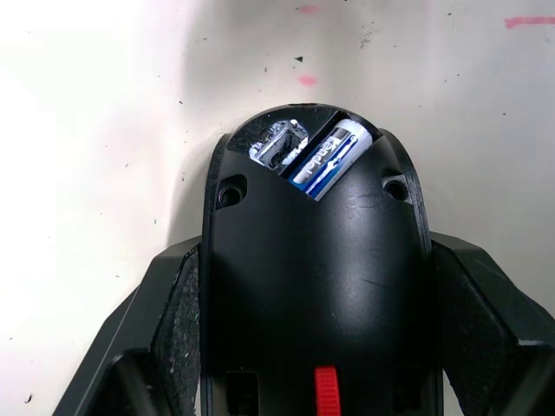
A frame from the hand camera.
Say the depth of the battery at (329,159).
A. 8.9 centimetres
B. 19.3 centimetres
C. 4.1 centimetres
A
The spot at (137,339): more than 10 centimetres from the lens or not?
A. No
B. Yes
A
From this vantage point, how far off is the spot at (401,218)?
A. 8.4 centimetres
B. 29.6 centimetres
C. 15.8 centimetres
A
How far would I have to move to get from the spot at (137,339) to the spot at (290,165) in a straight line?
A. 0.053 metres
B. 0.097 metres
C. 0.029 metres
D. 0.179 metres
A
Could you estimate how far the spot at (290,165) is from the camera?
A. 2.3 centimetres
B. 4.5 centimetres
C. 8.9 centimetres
C
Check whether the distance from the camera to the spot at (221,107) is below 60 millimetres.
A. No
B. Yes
A
